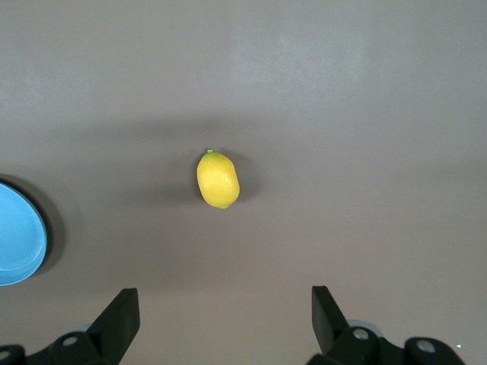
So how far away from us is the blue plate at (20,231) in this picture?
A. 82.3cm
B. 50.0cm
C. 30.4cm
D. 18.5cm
B.
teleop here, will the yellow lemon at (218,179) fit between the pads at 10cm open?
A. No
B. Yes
B.
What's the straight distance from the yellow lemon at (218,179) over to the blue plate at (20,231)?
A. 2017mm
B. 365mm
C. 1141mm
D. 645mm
B.
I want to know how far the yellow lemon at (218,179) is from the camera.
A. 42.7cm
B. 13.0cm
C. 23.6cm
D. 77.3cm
A.
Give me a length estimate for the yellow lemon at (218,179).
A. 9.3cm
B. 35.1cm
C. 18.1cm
A.
